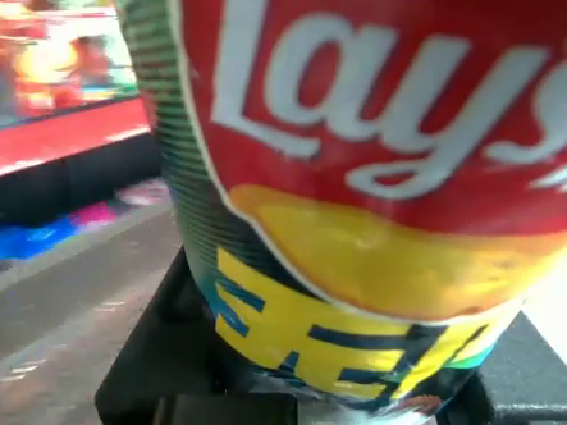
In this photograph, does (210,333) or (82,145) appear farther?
(82,145)

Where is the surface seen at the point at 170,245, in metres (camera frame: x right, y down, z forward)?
(-0.129, 0.037, 0.488)

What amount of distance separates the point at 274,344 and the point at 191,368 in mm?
20

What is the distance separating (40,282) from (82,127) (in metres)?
0.175

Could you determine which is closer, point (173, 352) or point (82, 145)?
point (173, 352)

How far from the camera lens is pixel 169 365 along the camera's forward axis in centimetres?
7.8

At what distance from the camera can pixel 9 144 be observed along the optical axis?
42.6 centimetres

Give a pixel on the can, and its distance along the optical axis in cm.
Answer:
(380,172), 4.4 cm

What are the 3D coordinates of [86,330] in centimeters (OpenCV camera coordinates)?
(-20.0, 12.0, 43.5)

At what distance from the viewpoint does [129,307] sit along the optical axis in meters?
0.465

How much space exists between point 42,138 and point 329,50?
483mm

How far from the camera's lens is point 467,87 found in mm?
38

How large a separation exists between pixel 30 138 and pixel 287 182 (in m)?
0.474

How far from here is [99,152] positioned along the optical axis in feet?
1.669

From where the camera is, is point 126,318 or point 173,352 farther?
point 126,318

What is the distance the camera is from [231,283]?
0.063m

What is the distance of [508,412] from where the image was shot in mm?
71

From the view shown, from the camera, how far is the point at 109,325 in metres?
0.446
